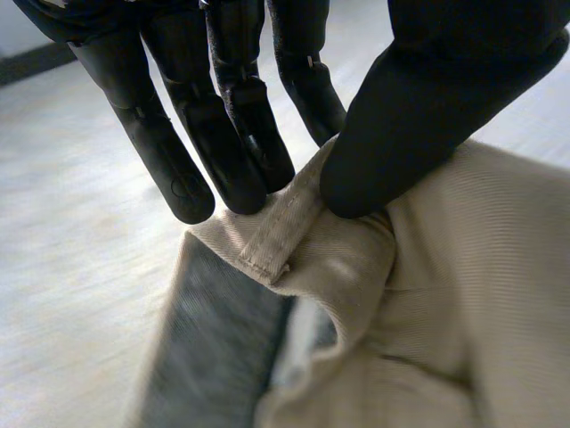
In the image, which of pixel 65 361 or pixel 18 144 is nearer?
pixel 65 361

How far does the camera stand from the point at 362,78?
1.08 meters

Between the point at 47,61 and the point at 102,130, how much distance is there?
0.44 metres

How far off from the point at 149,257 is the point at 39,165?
45.5 centimetres

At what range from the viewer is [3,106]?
3.493 ft

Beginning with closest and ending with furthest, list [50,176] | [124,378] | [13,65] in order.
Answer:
[124,378], [50,176], [13,65]

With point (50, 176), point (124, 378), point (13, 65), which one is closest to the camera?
point (124, 378)

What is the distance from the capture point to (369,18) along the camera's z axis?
1289 mm

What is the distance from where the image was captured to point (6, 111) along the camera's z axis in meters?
1.05

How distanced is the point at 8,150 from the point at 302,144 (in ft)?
2.65

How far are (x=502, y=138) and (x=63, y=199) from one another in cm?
111.5

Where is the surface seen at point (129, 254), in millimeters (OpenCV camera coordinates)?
(-337, 81, 752)

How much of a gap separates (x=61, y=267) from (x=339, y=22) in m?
1.20

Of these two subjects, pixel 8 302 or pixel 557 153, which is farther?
pixel 557 153

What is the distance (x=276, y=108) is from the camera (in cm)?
100.2

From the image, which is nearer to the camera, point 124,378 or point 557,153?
point 124,378

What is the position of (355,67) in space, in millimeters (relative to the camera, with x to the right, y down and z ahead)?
(224, -479, 1115)

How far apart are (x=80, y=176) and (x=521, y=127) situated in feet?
3.79

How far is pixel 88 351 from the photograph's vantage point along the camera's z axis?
2.089 feet

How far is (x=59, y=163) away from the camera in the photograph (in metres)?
0.92

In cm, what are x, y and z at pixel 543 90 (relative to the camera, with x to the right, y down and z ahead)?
(74.6, -36.6, 100.2)

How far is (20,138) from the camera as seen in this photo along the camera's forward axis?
97.8cm

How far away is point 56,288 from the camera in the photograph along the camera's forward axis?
711 millimetres
